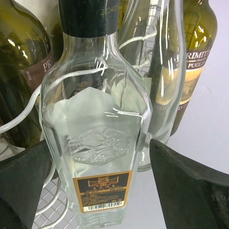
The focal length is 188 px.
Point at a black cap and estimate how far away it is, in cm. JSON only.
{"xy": [89, 18], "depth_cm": 8.8}
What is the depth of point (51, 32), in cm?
20.6
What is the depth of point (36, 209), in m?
0.114
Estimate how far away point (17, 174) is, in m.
0.091
